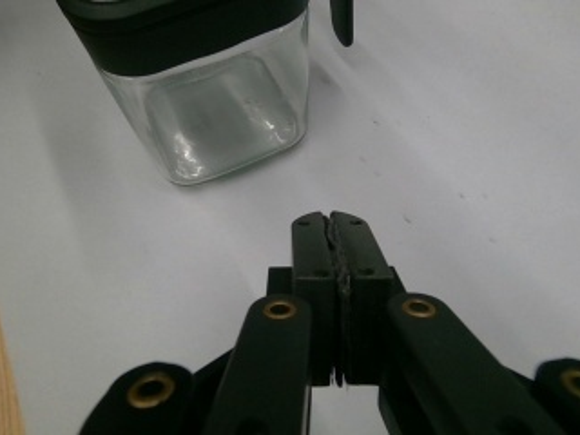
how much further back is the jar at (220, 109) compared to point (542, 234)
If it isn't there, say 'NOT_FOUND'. By about 0.028 metres.
